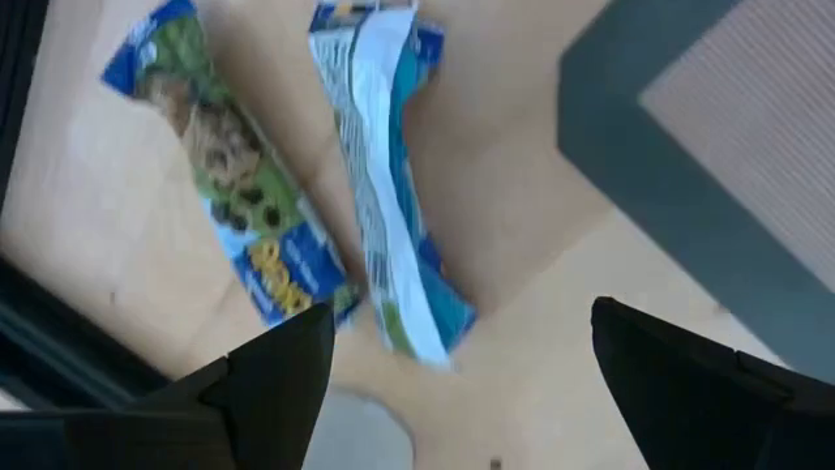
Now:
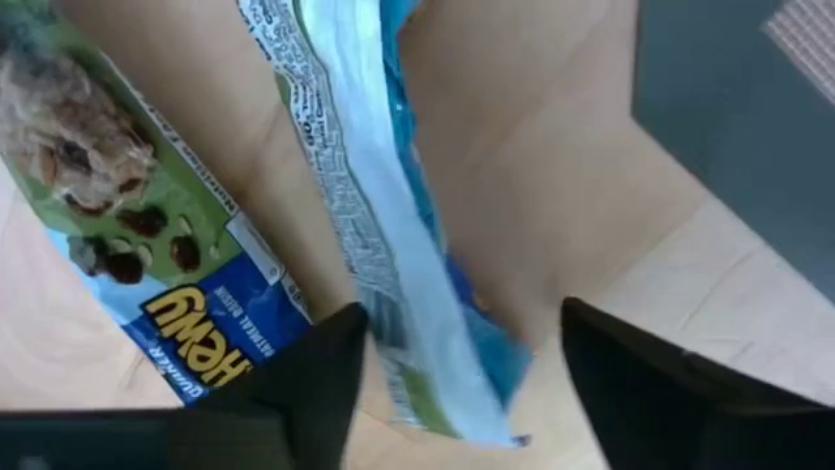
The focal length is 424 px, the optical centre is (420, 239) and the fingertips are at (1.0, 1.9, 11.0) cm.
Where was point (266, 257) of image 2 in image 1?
[318, 226]
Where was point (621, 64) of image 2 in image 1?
[549, 116]
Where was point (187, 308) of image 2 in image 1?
[269, 253]
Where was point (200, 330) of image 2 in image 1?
[275, 268]
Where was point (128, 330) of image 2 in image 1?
[236, 263]
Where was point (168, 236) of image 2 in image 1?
[263, 207]
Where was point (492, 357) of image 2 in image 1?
[444, 309]
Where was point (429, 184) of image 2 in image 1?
[415, 189]
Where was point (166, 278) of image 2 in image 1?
[259, 233]
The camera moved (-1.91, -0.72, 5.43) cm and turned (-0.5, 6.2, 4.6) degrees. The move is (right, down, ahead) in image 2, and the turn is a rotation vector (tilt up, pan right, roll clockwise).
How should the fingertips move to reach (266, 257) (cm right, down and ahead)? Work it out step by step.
In image 1: (318, 226)
Lens distortion: small
Without the rotation = (318, 226) rotated by (0.5, -6.2, -4.6) degrees = (267, 232)
Parallax in y = 232 - 257 = -25 px
Pixels from centre = 232 - 239 = -7 px
Depth = (focal length * move down - pixels from centre * move ahead) / parallax = (424 * (-0.72) - (-7) * 5.43) / (-25) = (-305.28 - (-38.01)) / (-25) = -267.27 / (-25) = 10.7 cm
Right of the camera = (x - centre x) * depth / focal length = (266 - 420) * 10.7 / 424 = -3.9 cm
Down from the camera = (y - centre y) * depth / focal length = (257 - 239) * 10.7 / 424 = 0.5 cm
Offset = (right, down, depth) - fingertips = (-3.9, 0.5, 10.7) - (1.0, 1.9, 11.0) = (-4.9, -1.4, -0.3) cm
Between the fingers? maybe
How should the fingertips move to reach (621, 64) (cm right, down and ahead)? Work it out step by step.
In image 1: (549, 116)
Lens distortion: small
Without the rotation = (549, 116) rotated by (0.5, -6.2, -4.6) degrees = (491, 107)
Parallax in x = 491 - 621 = -130 px
Pixels from centre = 491 - 420 = 71 px
Depth = (focal length * move right - pixels from centre * move ahead) / parallax = (424 * (-1.91) - 71 * 5.43) / (-130) = (-809.84 - 385.53) / (-130) = -1195.37 / (-130) = 9.2 cm
Right of the camera = (x - centre x) * depth / focal length = (621 - 420) * 9.2 / 424 = 4.4 cm
Down from the camera = (y - centre y) * depth / focal length = (64 - 239) * 9.2 / 424 = -3.8 cm
Offset = (right, down, depth) - fingertips = (4.4, -3.8, 9.2) - (1.0, 1.9, 11.0) = (3.4, -5.7, -1.8) cm
Between the fingers? no
